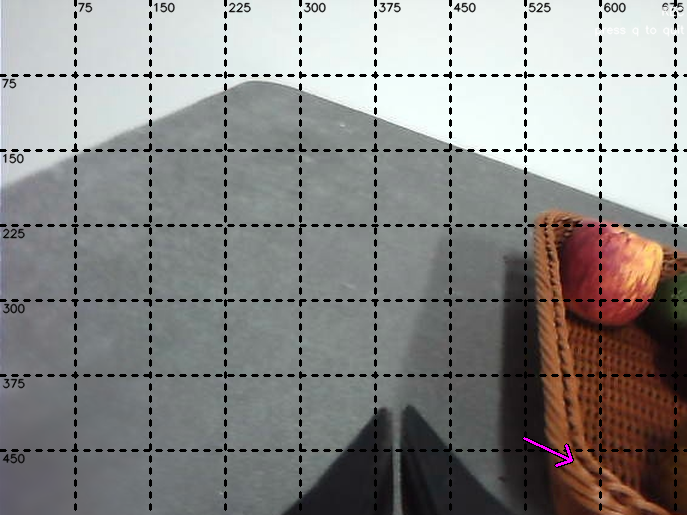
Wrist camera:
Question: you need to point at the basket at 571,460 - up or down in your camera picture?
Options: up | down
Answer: down

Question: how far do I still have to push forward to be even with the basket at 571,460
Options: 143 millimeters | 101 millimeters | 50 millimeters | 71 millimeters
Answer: 71 millimeters

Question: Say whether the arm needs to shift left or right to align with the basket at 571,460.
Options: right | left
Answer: right

